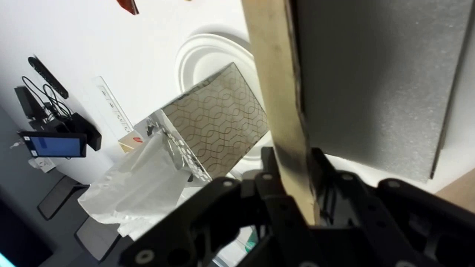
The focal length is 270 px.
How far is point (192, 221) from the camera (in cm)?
9.5
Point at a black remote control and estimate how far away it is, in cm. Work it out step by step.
Location: (35, 63)
Opposite edges: (30, 56), (67, 98)
Apparent size = sqrt((67 - 30)**2 + (98 - 56)**2) = 56 px
True size ~ 19.7 cm
Depth = focal length * true size / apparent size = 270 * 19.7 / 56 = 95.0 cm
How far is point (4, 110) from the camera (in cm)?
265.0
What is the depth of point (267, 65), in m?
0.133
